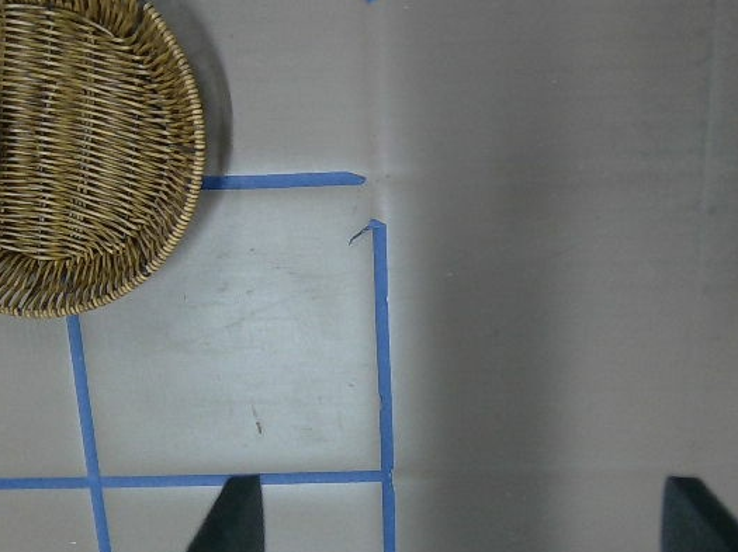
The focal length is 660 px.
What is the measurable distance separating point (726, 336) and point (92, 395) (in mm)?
497

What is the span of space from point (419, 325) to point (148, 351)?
0.212 m

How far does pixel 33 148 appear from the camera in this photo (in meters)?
0.484

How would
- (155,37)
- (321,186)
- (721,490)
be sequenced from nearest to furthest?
(155,37)
(321,186)
(721,490)

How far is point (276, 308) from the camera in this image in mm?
506

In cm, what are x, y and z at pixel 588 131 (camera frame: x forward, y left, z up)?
(46.1, -15.6, 10.3)

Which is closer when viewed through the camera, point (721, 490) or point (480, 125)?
point (480, 125)

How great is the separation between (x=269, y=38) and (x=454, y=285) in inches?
8.69

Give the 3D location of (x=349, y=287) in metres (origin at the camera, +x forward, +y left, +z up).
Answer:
(0.499, 0.015, -0.009)

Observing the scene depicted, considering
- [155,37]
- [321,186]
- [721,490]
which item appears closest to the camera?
[155,37]

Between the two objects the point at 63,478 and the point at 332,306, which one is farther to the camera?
the point at 63,478

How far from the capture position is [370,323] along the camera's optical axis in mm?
504

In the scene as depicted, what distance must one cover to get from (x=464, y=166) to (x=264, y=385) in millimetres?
229

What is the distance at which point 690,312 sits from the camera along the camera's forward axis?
0.486 meters

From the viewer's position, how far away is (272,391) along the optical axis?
20.54 inches

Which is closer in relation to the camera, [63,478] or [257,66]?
[257,66]

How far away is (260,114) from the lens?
0.473 meters

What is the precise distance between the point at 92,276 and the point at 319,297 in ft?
0.541

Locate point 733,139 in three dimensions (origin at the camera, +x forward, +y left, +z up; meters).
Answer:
(0.456, -0.260, 0.097)

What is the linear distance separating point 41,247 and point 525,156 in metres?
0.361

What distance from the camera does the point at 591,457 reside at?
519 mm

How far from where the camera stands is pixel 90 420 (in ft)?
1.760

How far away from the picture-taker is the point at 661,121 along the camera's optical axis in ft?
1.496
